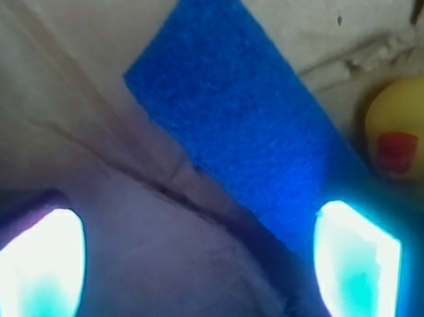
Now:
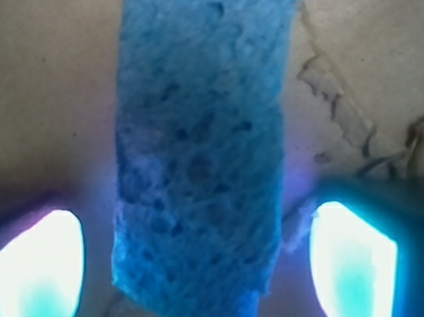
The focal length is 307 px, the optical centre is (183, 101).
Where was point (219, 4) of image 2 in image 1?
out of view
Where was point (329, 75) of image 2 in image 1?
out of view
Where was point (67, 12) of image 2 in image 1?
out of view
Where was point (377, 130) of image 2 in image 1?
out of view
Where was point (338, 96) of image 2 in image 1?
out of view
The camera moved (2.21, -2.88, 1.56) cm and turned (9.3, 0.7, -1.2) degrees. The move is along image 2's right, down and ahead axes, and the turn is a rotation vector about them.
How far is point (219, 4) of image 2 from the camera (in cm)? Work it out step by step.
Same point in image 1: out of view, so can't triangulate
Estimated depth: about 6.0 cm
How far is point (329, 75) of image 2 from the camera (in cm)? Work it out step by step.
Same point in image 1: out of view, so can't triangulate
Estimated depth: about 6.1 cm
